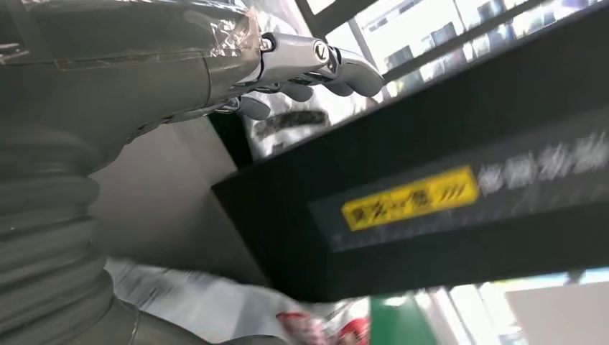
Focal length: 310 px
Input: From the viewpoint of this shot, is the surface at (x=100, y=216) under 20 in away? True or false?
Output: true
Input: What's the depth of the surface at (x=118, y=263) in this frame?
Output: 8.0 in
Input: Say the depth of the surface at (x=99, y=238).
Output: 7.9 in
